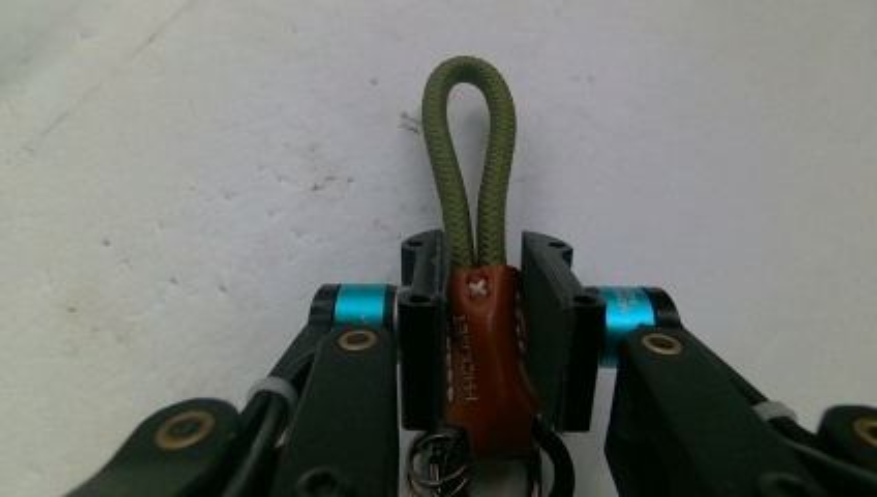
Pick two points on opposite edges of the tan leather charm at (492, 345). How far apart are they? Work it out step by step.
True span ≈ 3.7 cm
Edges: (492, 266), (492, 456)
Apparent span = 456 − 266 = 190 px
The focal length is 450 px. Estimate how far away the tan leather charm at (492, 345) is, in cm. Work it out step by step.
Depth = focal length × true span ÷ apparent span = 450 × 3.7 ÷ 190 = 8.8 cm
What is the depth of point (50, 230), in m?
0.130
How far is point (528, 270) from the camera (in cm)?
9.2
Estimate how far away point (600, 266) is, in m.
0.123
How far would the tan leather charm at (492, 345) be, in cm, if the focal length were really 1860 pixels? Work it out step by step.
Depth = focal length × true span ÷ apparent span = 1860 × 3.7 ÷ 190 = 36.2 cm
